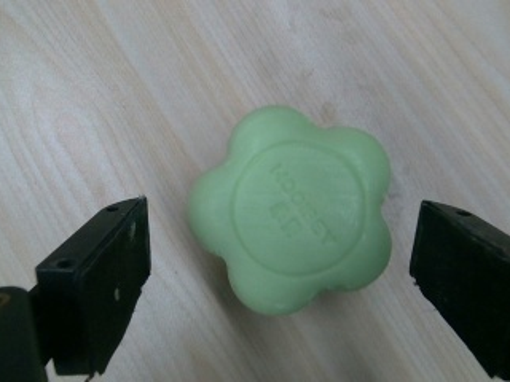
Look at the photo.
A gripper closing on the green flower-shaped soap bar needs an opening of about 6cm.
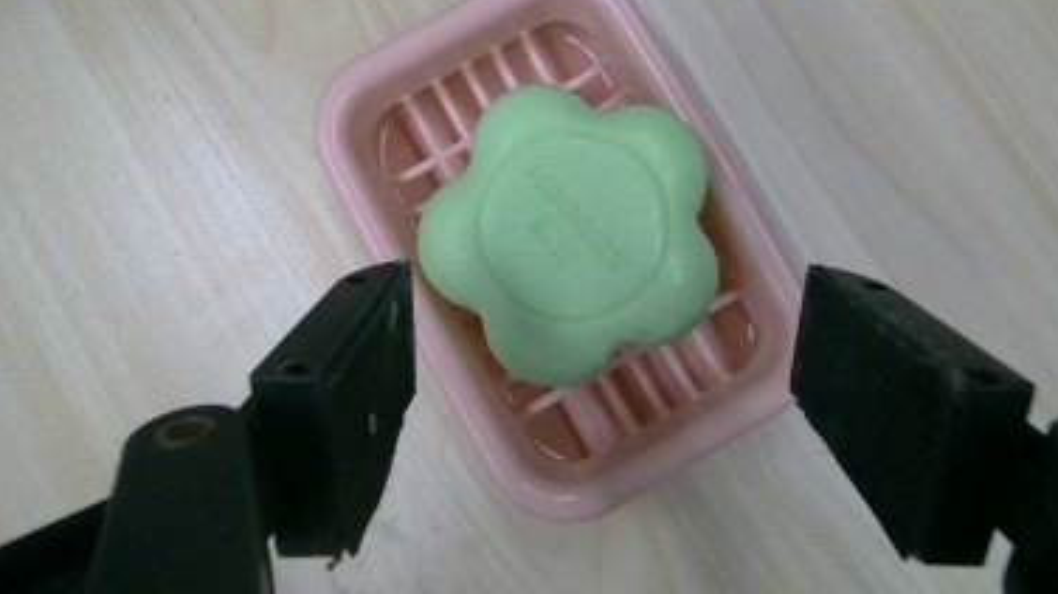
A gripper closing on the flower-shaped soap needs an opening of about 6cm.
